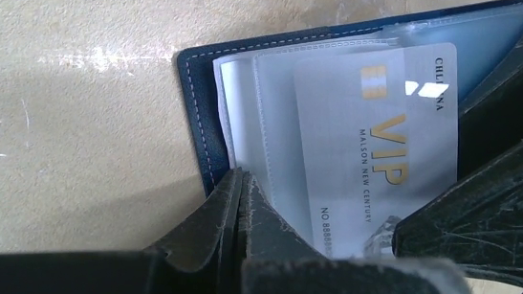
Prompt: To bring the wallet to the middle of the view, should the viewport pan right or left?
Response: right

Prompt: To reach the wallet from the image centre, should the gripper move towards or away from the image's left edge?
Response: away from

